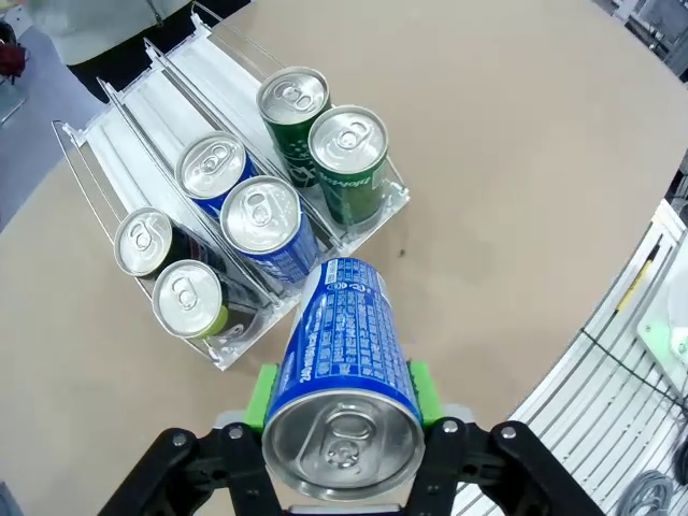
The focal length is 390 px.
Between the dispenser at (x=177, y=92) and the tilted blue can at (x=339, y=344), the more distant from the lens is the dispenser.
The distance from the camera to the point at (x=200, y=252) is 0.299 m.
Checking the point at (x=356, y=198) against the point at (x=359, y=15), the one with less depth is the point at (x=356, y=198).
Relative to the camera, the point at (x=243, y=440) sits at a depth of 0.100 m.
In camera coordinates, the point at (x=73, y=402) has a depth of 0.349 m.
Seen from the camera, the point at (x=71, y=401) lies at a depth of 0.350 m.
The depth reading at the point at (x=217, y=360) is 0.347 m.
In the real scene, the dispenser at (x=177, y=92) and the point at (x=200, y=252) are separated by 0.255 m, point to point.
